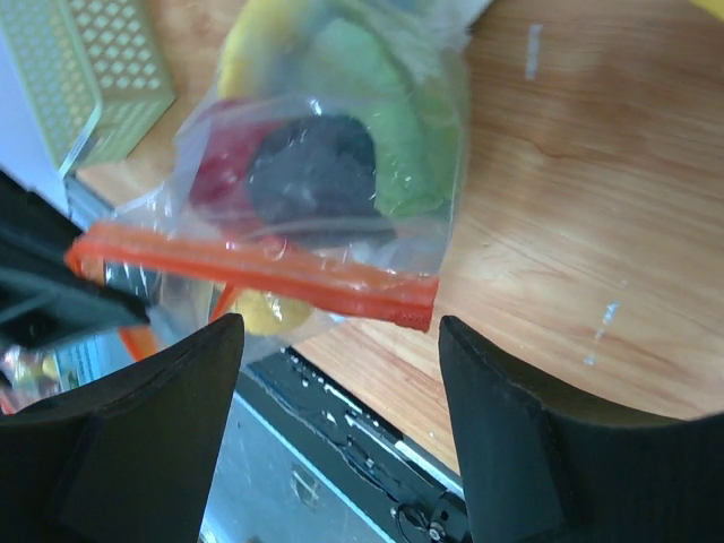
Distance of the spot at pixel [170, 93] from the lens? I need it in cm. About 45.6 cm
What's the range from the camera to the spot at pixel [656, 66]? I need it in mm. About 193 mm
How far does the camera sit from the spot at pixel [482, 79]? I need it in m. About 0.246 m
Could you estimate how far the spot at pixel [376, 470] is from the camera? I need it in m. About 0.408 m
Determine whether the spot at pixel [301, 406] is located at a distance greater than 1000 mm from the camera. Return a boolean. False
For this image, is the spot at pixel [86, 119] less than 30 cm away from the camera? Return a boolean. False
